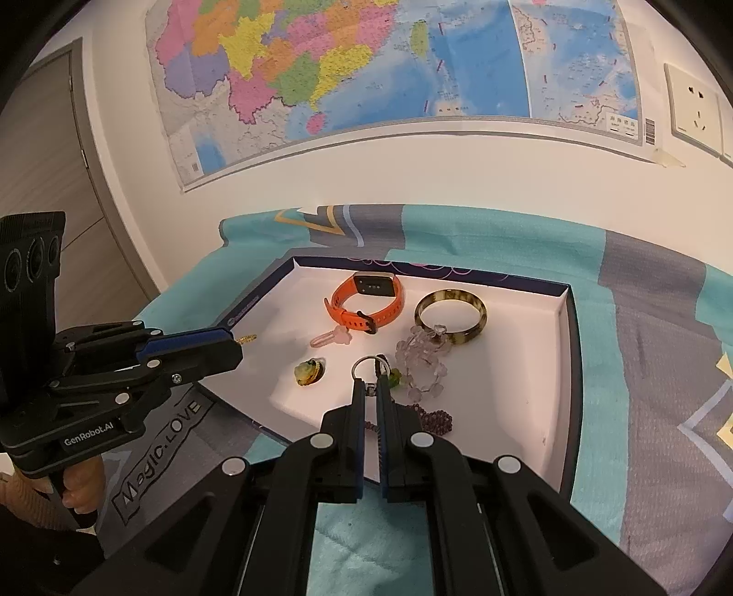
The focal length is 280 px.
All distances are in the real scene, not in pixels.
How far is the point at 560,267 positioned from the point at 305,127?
1.263 feet

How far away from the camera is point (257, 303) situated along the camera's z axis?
11.27 inches

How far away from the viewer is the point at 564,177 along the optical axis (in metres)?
0.220

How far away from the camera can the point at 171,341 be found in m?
0.126

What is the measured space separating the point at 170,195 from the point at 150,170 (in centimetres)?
15.6

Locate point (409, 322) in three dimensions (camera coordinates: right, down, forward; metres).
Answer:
(0.036, 0.004, 0.238)

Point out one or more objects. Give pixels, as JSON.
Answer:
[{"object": "metal ring", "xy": [366, 364]}]

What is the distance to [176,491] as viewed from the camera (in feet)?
0.489

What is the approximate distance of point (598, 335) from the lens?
6.93 inches

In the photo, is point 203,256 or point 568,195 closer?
point 568,195

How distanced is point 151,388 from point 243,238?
49.2 cm

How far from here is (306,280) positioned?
32.5 centimetres

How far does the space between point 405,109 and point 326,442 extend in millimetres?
338

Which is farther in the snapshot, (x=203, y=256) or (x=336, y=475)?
(x=203, y=256)

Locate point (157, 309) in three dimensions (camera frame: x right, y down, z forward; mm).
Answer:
(-354, -13, 377)

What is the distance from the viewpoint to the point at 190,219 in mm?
654

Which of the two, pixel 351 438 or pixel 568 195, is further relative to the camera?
pixel 568 195

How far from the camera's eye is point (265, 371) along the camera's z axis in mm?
230
